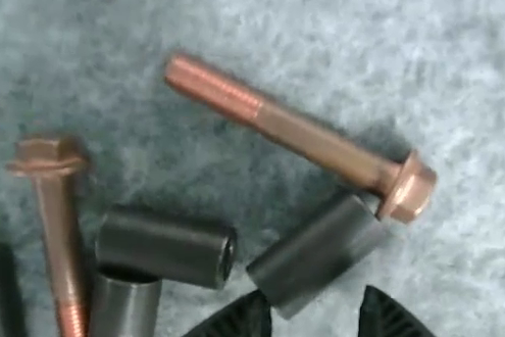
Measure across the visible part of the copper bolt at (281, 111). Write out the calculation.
Actual span ≈ 7.2 cm
Edges: (193, 56), (426, 203)
Apparent span = sqrt((426 - 193)^2 + (203 - 56)^2) = 275 px
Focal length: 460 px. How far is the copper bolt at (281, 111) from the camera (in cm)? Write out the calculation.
Distance from the camera = focal length * actual span / apparent span = 460 * 7.2 / 275 = 12.0 cm
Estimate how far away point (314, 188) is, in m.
0.128
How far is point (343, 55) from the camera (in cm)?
12.0
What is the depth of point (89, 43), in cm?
12.5
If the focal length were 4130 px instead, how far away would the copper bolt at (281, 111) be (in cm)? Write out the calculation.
Distance from the camera = focal length * actual span / apparent span = 4130 * 7.2 / 275 = 108.1 cm
